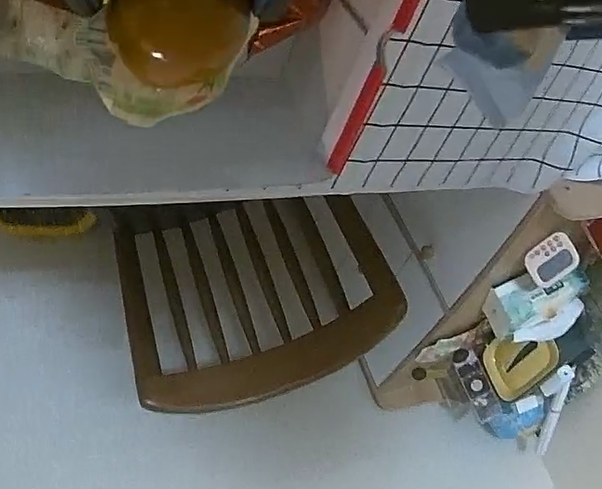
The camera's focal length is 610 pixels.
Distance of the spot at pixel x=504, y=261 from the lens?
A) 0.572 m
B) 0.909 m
B
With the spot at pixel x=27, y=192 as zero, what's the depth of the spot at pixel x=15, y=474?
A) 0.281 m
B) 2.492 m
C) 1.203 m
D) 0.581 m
D
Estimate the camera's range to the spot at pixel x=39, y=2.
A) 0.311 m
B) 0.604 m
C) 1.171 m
A
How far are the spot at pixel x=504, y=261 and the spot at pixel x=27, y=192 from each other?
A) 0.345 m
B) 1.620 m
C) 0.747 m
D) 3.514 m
C
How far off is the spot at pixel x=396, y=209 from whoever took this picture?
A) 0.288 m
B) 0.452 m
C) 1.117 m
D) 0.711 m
C
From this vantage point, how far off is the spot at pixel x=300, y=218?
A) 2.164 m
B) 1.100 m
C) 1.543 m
B
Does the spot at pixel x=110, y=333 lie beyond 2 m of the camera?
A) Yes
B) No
B
